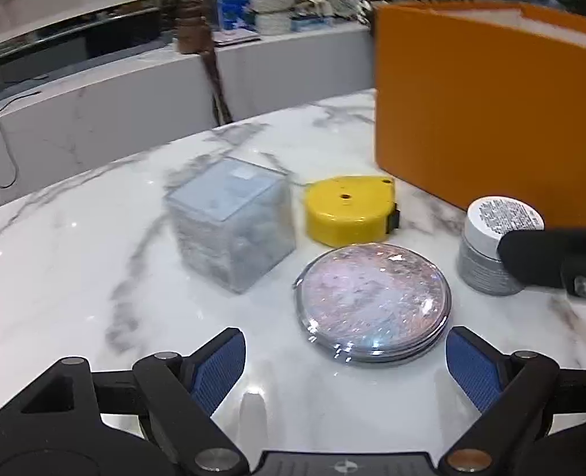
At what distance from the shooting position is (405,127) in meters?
0.270

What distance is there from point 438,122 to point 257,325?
0.161 m

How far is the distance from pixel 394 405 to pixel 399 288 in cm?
5.6

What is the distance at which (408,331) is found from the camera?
17.6 cm

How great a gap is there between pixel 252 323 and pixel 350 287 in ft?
0.165

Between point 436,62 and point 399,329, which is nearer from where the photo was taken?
point 399,329

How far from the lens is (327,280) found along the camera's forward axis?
203 millimetres

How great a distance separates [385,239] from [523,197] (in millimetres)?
85

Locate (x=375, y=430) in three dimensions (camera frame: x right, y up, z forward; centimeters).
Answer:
(3.0, -7.5, 15.2)

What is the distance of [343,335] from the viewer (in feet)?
0.596

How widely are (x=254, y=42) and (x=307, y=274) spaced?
120.6cm

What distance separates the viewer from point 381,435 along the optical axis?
0.494ft

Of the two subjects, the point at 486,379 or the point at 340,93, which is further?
the point at 340,93

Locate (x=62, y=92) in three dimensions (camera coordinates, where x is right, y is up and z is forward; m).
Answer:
(-0.671, 0.409, 1.053)

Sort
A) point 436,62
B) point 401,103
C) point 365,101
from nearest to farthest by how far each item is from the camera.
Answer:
point 436,62, point 401,103, point 365,101

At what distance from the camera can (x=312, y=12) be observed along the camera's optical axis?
53.16 inches

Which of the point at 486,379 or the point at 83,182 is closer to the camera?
the point at 486,379

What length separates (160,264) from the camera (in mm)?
246

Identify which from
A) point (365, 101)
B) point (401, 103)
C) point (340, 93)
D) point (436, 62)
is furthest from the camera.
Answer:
point (340, 93)

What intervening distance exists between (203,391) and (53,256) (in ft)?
0.683

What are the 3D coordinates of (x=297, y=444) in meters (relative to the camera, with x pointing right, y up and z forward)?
(0.000, -0.079, 0.151)

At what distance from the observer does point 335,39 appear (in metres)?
1.314

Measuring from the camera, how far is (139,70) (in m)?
1.106
